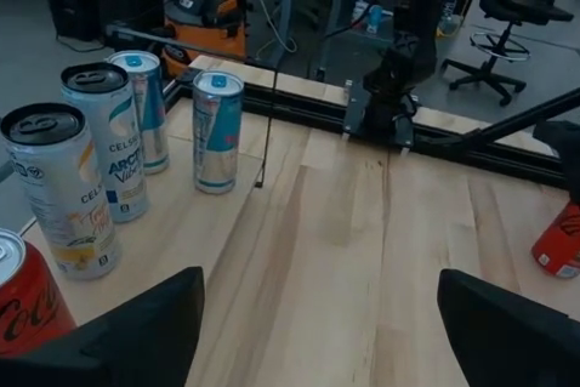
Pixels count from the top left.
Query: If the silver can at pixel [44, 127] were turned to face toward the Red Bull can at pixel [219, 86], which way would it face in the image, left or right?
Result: right
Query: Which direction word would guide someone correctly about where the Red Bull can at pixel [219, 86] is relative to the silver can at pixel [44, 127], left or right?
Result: right
